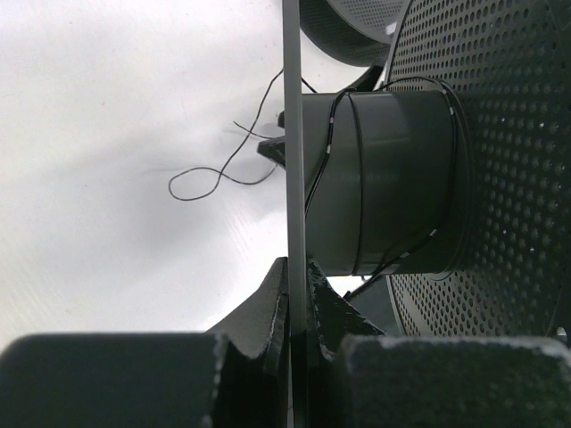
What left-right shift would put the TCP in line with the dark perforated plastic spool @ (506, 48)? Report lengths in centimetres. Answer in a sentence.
Measured sideways from the fingers, the position of the dark perforated plastic spool @ (506, 48) is 6 centimeters to the right.
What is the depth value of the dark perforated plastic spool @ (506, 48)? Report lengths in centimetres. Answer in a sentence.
The range from the camera to the dark perforated plastic spool @ (506, 48) is 11 centimeters.
